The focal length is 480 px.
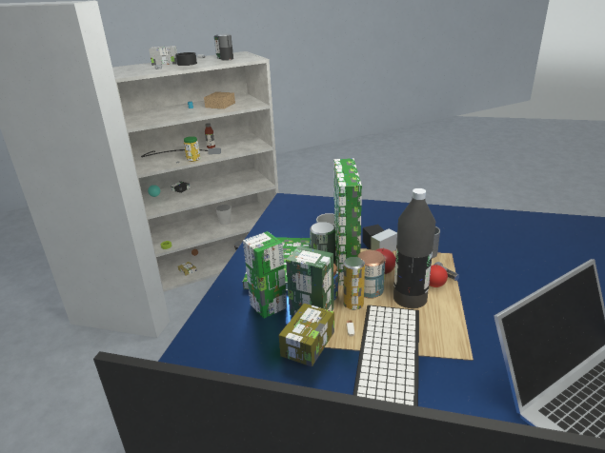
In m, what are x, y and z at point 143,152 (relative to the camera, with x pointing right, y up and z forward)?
(-0.874, 0.406, 2.612)

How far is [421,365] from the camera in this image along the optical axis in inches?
41.23

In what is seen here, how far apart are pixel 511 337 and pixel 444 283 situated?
368mm

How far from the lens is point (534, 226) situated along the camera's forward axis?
1558 mm

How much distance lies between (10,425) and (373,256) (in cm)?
168.9

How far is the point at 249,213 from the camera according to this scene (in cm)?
293.0

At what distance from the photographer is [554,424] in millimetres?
889

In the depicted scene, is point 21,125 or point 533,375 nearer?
point 533,375

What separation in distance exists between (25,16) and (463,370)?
5.961 feet

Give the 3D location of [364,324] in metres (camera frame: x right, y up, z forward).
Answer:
(0.150, -0.238, 1.150)

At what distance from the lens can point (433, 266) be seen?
127.6cm

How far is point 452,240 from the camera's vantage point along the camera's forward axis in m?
1.506

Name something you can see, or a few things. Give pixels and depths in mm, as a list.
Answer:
- can (373, 273): 1217 mm
- box (347, 211): 1203 mm
- keyboard (389, 355): 1057 mm

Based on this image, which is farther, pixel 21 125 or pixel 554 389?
pixel 21 125

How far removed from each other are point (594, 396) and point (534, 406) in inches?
4.96

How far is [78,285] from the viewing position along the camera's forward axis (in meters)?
2.295

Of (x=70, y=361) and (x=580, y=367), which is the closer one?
(x=580, y=367)

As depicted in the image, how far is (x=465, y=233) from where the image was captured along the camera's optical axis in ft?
5.047
